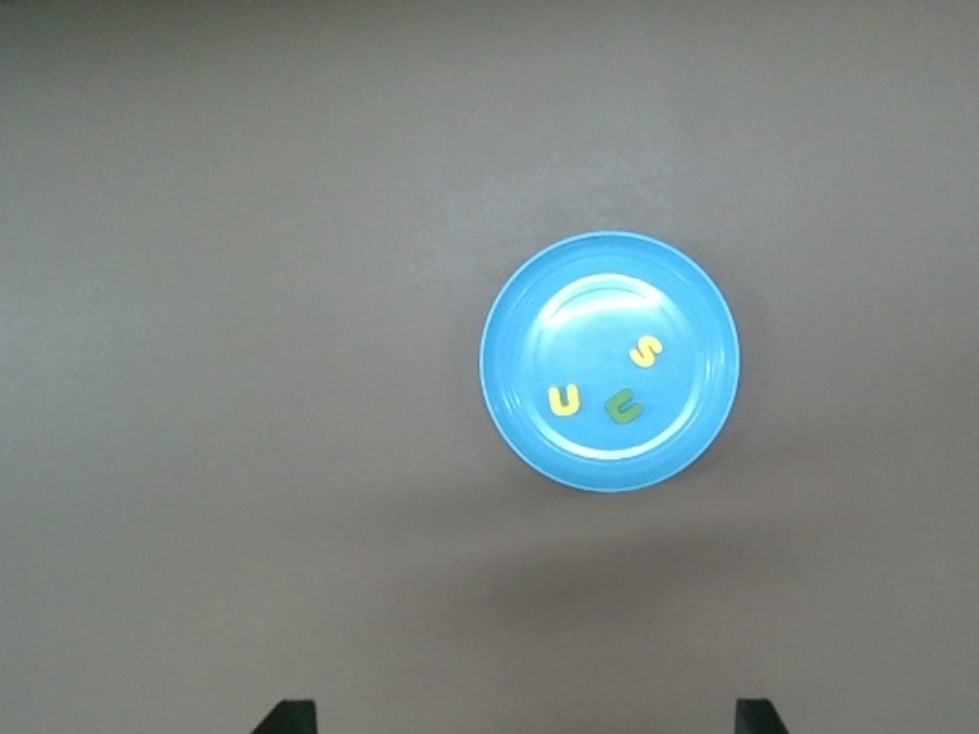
- I'm curious how wide the blue plate is.
[A] 9.3 cm
[B] 19.7 cm
[C] 4.4 cm
[D] 2.1 cm
- B
- From where this photo was taken, how far away is the blue plate?
[A] 55.3 cm
[B] 102.6 cm
- A
